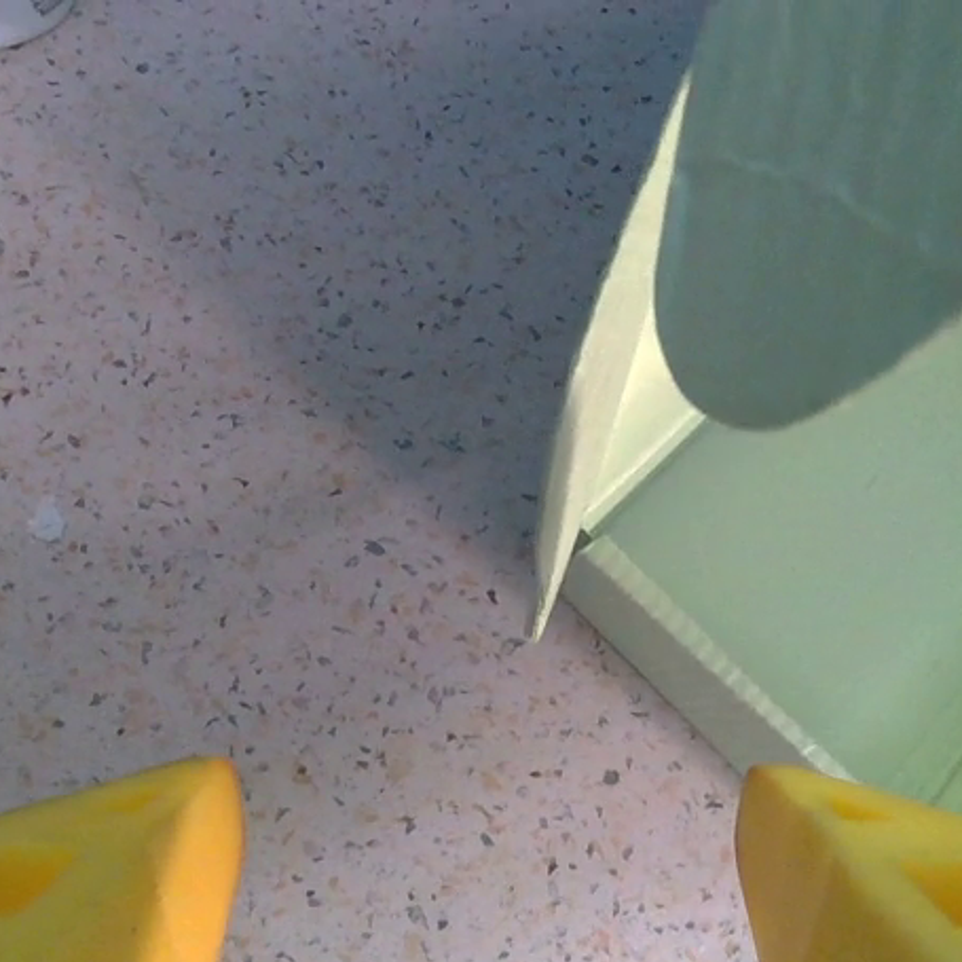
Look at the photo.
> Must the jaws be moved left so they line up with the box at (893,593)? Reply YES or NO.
NO
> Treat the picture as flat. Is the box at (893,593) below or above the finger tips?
above
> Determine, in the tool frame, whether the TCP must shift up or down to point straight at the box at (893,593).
down
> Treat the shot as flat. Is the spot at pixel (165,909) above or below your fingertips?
below
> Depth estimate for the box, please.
20.5 cm
